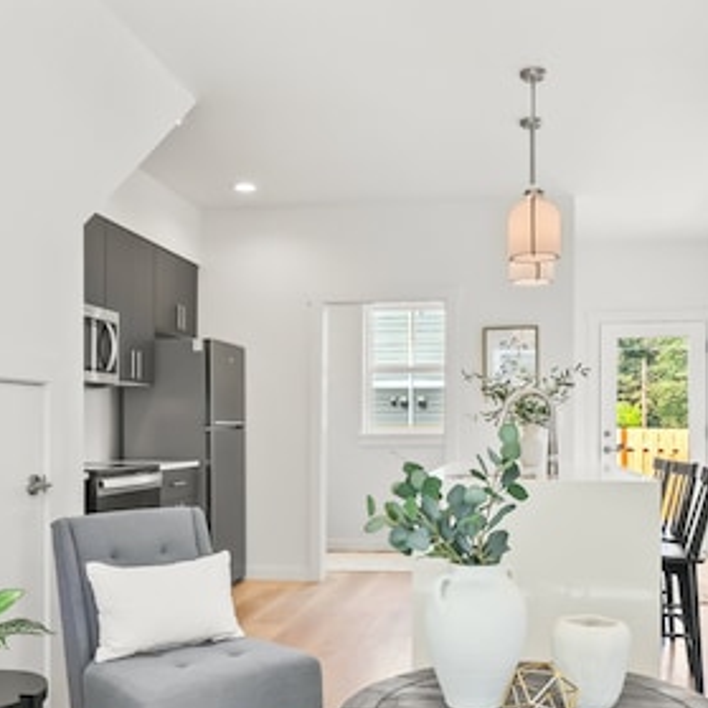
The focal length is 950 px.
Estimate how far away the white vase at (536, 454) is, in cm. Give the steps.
Endpoints: (534, 424), (535, 478)
Actual size ≈ 34.1 cm
Size in the image = √((535 − 534)² + (478 − 424)²) = 54 px
Distance = focal length × actual size ÷ size in the image = 950 × 34.1 ÷ 54 = 599.9 cm
